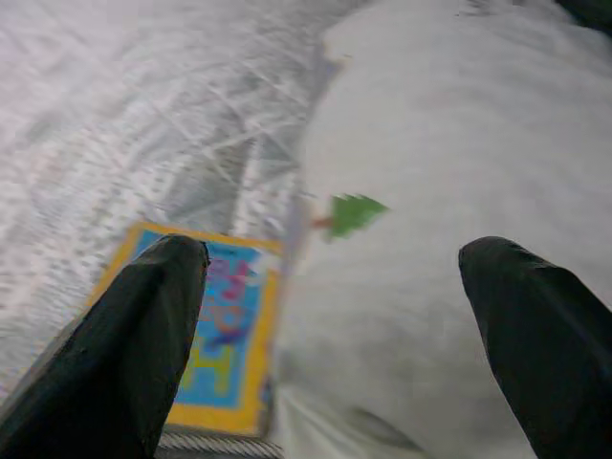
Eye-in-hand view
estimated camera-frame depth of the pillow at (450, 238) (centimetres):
23
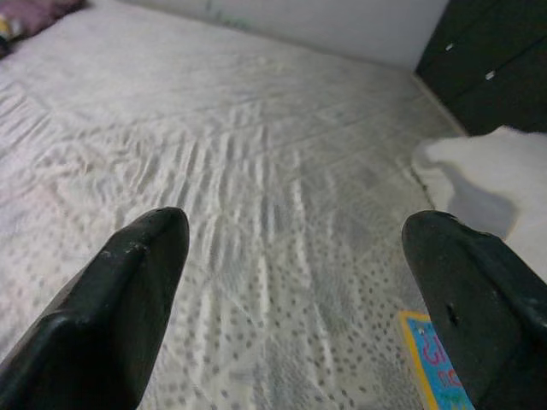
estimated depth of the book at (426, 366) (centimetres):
44
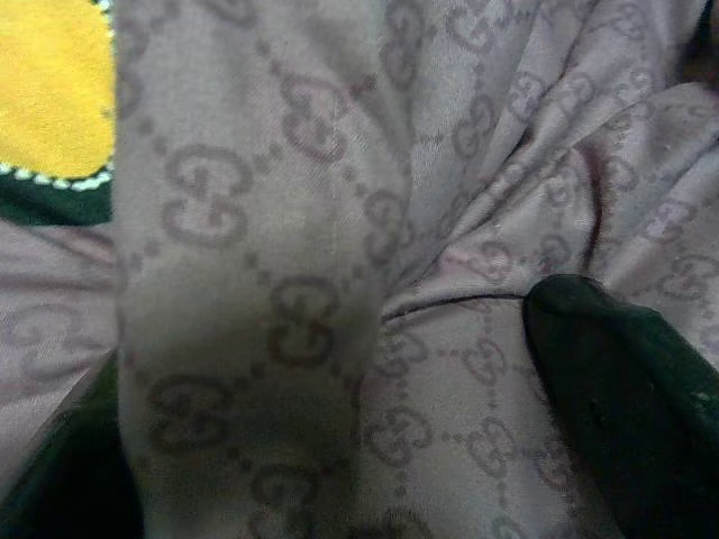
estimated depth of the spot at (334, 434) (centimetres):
6
